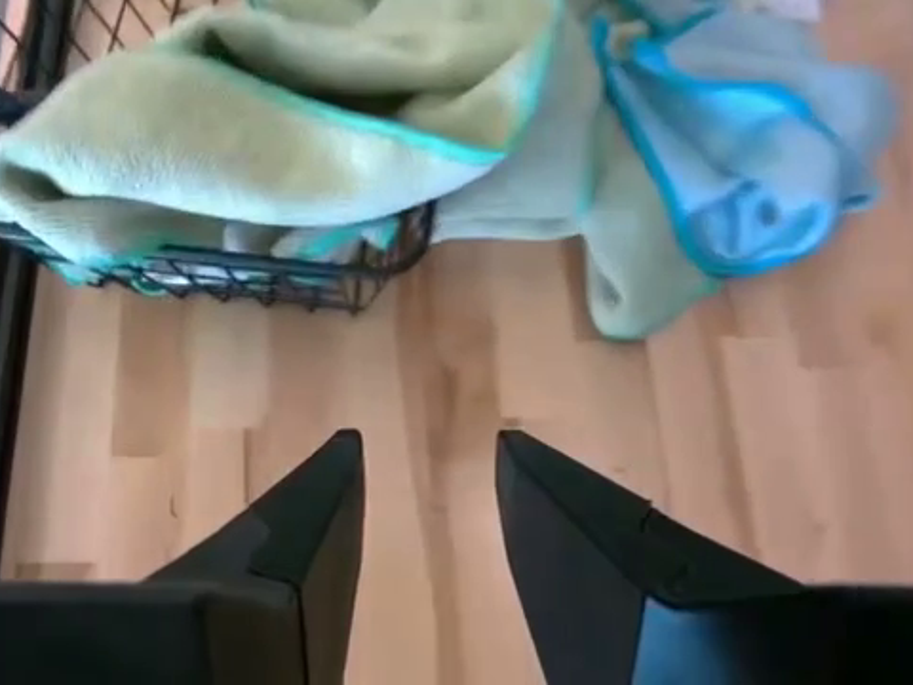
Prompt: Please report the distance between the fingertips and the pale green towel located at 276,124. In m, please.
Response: approx. 0.163 metres

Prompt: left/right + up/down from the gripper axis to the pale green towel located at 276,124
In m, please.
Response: left 0.047 metres, then up 0.056 metres

